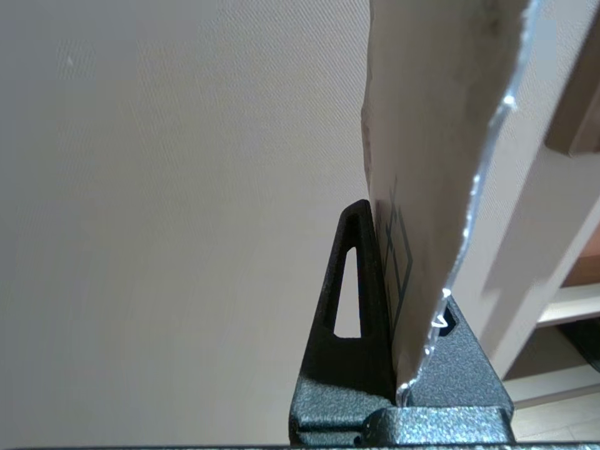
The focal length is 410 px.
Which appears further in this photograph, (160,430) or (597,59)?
(160,430)

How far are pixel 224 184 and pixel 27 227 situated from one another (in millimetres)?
114

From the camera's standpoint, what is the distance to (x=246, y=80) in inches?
8.32

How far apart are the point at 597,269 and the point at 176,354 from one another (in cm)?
67.8

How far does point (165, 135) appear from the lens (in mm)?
223

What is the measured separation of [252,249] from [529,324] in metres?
0.340

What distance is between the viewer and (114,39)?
0.191 meters

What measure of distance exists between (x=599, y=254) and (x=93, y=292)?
2.340ft

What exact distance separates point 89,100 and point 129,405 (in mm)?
300

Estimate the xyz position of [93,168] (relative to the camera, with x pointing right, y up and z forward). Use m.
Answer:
(-0.111, 0.030, 0.230)

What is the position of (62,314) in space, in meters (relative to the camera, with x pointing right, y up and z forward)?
(-0.165, -0.063, 0.298)

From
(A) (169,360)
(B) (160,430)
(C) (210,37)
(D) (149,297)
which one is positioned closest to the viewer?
(C) (210,37)

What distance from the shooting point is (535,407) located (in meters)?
0.928

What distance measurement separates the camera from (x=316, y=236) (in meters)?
0.290

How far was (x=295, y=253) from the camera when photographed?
11.69 inches

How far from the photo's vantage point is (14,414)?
36.5 centimetres

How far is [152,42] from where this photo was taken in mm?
194

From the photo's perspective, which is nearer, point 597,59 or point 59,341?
point 597,59

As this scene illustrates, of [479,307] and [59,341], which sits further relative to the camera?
[479,307]

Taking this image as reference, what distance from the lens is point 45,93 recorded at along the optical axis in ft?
0.662

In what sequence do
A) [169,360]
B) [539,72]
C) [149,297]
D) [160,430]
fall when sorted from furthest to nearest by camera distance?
[160,430] > [169,360] > [149,297] > [539,72]

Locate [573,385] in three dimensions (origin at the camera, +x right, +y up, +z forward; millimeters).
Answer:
(658, -388, 910)

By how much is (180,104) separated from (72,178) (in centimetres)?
7.4
